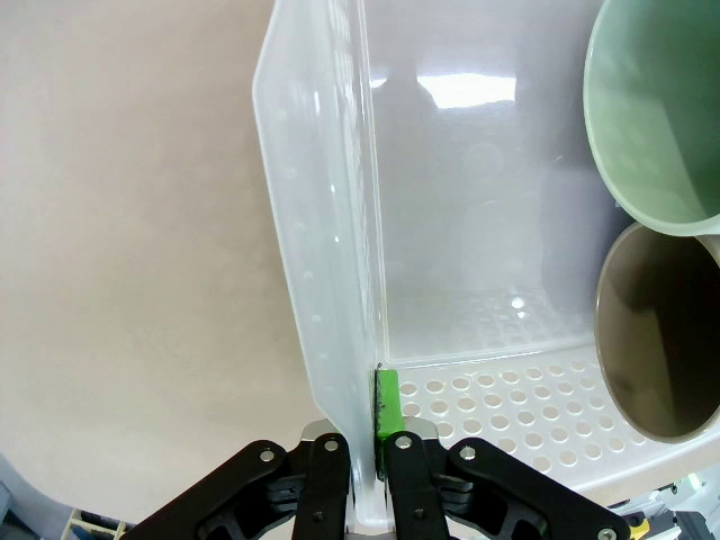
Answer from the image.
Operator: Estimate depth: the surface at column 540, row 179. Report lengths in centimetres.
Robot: 14.7 centimetres.
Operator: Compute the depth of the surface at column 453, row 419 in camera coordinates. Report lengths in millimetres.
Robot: 174 millimetres.
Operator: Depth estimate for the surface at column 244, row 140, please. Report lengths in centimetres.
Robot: 14.1 centimetres.
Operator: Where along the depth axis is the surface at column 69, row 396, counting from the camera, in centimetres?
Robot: 21.6 centimetres.
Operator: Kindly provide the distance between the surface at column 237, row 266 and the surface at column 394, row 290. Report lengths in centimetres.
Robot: 6.8 centimetres.
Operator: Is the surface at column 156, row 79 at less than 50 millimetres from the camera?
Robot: Nope.
